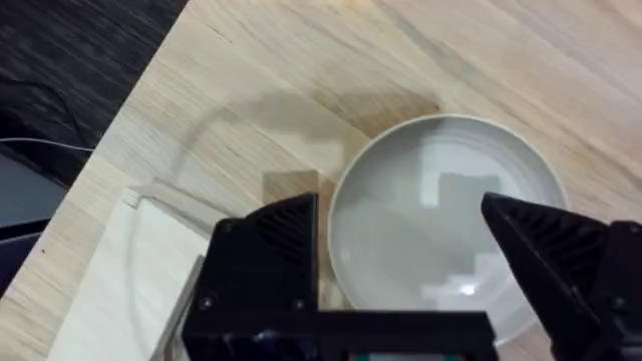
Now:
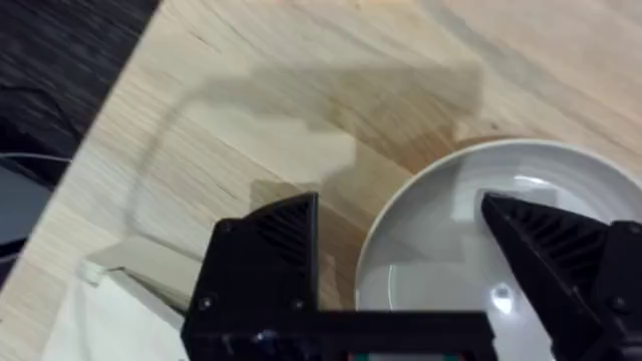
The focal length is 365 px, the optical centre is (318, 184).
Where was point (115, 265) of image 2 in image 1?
[148, 195]
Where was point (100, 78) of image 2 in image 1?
[106, 77]
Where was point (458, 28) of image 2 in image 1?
[412, 33]
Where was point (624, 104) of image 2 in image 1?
[532, 94]
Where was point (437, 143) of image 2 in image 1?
[395, 118]
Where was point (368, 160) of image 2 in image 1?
[342, 130]
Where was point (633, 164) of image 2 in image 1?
[539, 139]
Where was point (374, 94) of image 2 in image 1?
[348, 80]
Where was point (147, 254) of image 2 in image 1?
[170, 194]
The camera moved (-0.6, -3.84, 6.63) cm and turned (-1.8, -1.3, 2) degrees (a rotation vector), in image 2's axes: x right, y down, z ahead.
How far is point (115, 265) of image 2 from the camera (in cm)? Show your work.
In image 1: (148, 195)
Lens distortion: small
Without the rotation = (148, 195) rotated by (1.8, 1.3, -2) degrees = (158, 189)
Disparity in y = 189 - 265 = -76 px
Pixels from centre = 189 - 184 = 5 px
Depth = (focal length * move down - pixels from centre * move ahead) / disparity = (365 * (-3.84) - 5 * 6.63) / (-76) = (-1401.6 - 33.15) / (-76) = -1434.75 / (-76) = 18.9 cm
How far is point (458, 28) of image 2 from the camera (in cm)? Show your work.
In image 1: (412, 33)
Lens distortion: small
Without the rotation = (412, 33) rotated by (1.8, 1.3, -2) degrees = (417, 15)
Disparity in x = 417 - 458 = -41 px
Pixels from centre = 417 - 318 = 99 px
Depth = (focal length * move right - pixels from centre * move ahead) / disparity = (365 * (-0.6) - 99 * 6.63) / (-41) = (-219 - 656.37) / (-41) = -875.37 / (-41) = 21.4 cm
